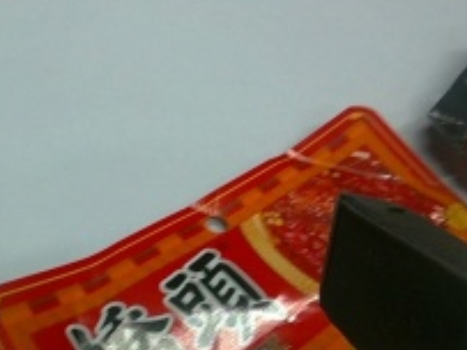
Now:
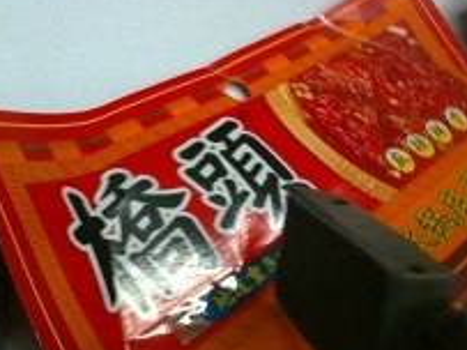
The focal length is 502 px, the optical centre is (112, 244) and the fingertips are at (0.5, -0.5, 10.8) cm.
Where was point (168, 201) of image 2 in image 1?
[154, 327]
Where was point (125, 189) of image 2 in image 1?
[120, 319]
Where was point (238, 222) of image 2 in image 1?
[212, 340]
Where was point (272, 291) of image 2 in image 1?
out of view
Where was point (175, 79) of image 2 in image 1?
[164, 220]
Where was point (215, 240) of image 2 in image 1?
out of view
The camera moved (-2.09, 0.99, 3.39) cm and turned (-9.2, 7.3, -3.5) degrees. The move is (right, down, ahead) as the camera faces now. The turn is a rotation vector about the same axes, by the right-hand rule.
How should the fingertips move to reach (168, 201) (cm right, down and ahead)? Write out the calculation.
Same point in image 1: (154, 327)
Lens distortion: small
Corrected for the turn = (154, 327) rotated by (9.2, -7.3, 3.5) degrees = (87, 246)
Disparity in x = 87 - 168 = -81 px
Pixels from centre = 87 - 112 = -25 px
Depth = (focal length * move right - pixels from centre * move ahead) / disparity = (502 * (-2.09) - (-25) * 3.39) / (-81) = (-1049.18 - (-84.75)) / (-81) = -964.43 / (-81) = 11.9 cm
Right of the camera = (x - centre x) * depth / focal length = (168 - 112) * 11.9 / 502 = 1.3 cm
Down from the camera = (y - centre y) * depth / focal length = (201 - 244) * 11.9 / 502 = -1.0 cm
From the fingertips = (right, down, depth) - fingertips = (1.3, -1.0, 11.9) - (0.5, -0.5, 10.8) = (0.8, -0.5, 1.1) cm
Would the fingertips close on that exact spot? maybe
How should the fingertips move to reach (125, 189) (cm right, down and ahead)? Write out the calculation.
Same point in image 1: (120, 319)
Lens distortion: small
Corrected for the turn = (120, 319) rotated by (9.2, -7.3, 3.5) degrees = (54, 236)
Disparity in x = 54 - 125 = -71 px
Pixels from centre = 54 - 112 = -58 px
Depth = (focal length * move right - pixels from centre * move ahead) / disparity = (502 * (-2.09) - (-58) * 3.39) / (-71) = (-1049.18 - (-196.62)) / (-71) = -852.56 / (-71) = 12.0 cm
Right of the camera = (x - centre x) * depth / focal length = (125 - 112) * 12.0 / 502 = 0.3 cm
Down from the camera = (y - centre y) * depth / focal length = (189 - 244) * 12.0 / 502 = -1.3 cm
From the fingertips = (right, down, depth) - fingertips = (0.3, -1.3, 12.0) - (0.5, -0.5, 10.8) = (-0.2, -0.8, 1.2) cm
Would the fingertips close on that exact spot? maybe
